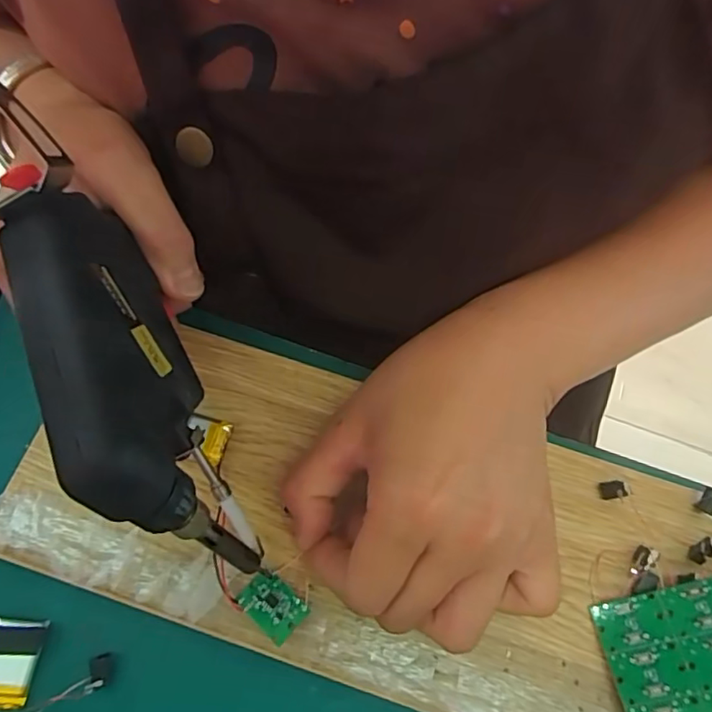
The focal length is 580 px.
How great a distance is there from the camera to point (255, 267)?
11.45 inches

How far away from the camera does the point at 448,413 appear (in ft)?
0.65

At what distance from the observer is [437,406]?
7.85 inches

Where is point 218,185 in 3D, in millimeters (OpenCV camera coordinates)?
(-61, -76, 262)

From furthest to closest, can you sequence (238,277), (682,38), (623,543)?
(238,277)
(623,543)
(682,38)

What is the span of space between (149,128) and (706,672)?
30.4 centimetres

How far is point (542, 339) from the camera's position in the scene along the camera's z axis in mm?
232

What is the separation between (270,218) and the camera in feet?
0.88

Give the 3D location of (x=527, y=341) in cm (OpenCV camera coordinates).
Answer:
(6.8, -0.5, 22.7)

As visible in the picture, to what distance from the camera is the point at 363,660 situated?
219mm

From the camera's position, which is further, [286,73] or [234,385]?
[234,385]

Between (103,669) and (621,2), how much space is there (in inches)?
11.62

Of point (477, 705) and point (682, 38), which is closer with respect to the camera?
point (682, 38)

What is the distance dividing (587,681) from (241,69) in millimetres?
277

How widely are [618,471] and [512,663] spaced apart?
0.308 ft

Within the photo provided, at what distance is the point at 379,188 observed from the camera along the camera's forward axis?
0.24 m

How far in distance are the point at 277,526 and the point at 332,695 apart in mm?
69

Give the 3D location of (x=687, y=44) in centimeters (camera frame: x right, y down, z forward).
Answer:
(10.7, -10.0, 18.9)

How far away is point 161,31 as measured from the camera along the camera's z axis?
22.5cm

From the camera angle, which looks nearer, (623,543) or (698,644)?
(698,644)

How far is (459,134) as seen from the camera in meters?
0.22

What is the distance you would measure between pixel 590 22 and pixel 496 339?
0.11 meters

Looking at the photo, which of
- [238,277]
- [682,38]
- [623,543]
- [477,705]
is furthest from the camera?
[238,277]
